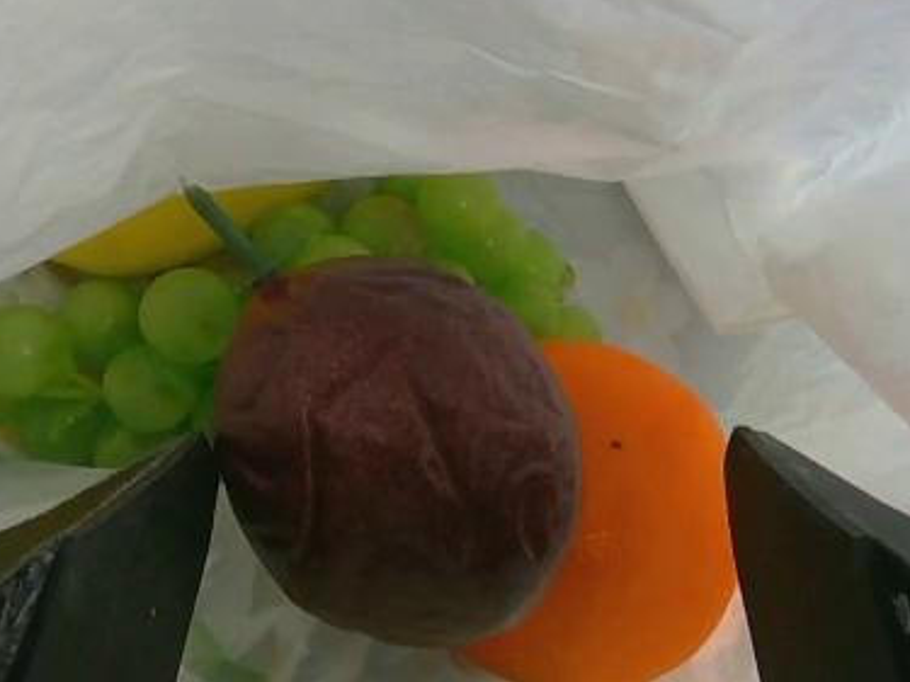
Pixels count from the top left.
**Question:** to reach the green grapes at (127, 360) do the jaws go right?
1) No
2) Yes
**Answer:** 1

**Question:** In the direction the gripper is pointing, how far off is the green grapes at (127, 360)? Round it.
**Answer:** 1 inch

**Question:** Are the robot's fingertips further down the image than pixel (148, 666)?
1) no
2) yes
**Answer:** 1

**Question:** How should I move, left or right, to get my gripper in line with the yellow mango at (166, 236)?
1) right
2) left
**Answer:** 2

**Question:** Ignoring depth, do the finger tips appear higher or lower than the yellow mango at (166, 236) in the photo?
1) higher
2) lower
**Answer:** 2

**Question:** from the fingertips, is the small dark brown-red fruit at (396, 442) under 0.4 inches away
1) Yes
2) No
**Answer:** 2

